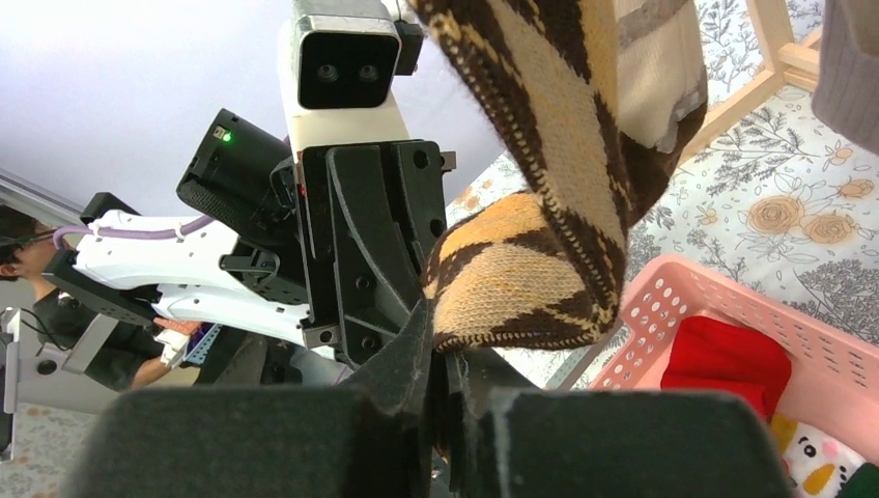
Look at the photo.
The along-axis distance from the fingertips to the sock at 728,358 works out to 76 millimetres.
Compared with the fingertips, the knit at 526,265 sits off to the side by 19 millimetres right.
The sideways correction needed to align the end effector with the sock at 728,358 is 219 millimetres right.
